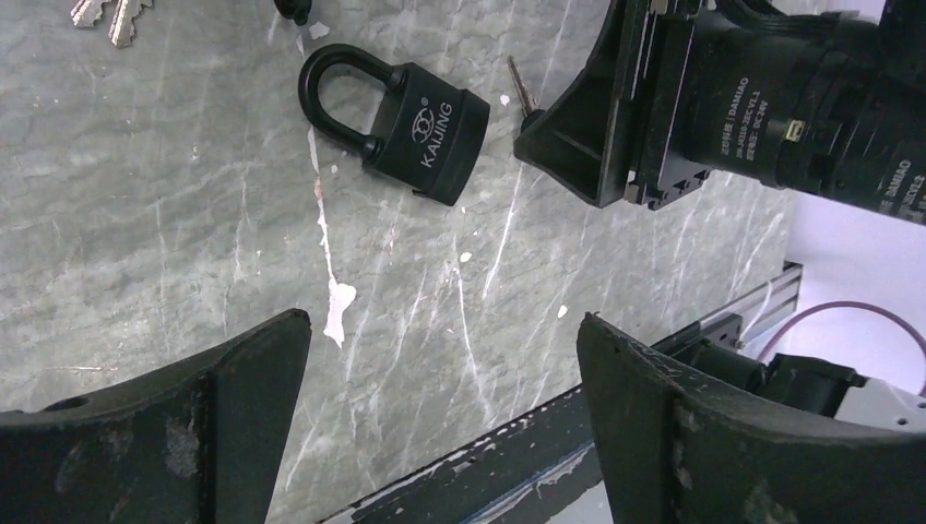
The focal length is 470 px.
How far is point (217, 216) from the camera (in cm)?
20.0
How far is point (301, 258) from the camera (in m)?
0.226
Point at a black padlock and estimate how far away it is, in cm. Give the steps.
Pixel: (419, 147)
Edges: (301, 72), (475, 159)
Size in pixels = √((475 − 301)² + (159 − 72)²) = 195 px
Real size ≈ 8.8 cm
Distance from the camera = focal length × real size ÷ size in pixels = 470 × 8.8 ÷ 195 = 21.2 cm
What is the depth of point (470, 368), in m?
0.310
